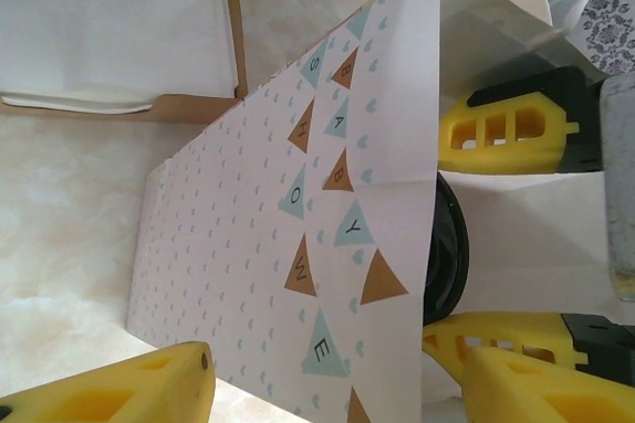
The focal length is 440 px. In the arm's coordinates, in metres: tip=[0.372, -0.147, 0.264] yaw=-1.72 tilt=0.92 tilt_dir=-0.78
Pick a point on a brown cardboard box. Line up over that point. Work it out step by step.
Brown cardboard box: pixel (172, 108)
Where the gripper would land: (108, 328)
Gap right in the picture ≈ 0.015 m
Gap up in the picture ≈ 0.149 m
Picture right, in the arm's axes = (cos(yaw), sin(yaw)) = (cos(-1.72), sin(-1.72)) = (-0.149, -0.989)
Picture up, in the arm's axes = (-sin(yaw), cos(yaw)) = (0.989, -0.149)
Move = gap right · picture right + gap up · picture up = 0.015 · (-0.149, -0.989) + 0.149 · (0.989, -0.149) = (0.145, -0.037) m
New position = tip + move = (0.372, -0.147) + (0.145, -0.037) = (0.517, -0.184) m
Distance to move = √(0.145² + (-0.037)²) = 0.150 m
Already lined up (within 0.02 m)? 0.150 ≥ 0.02, so no
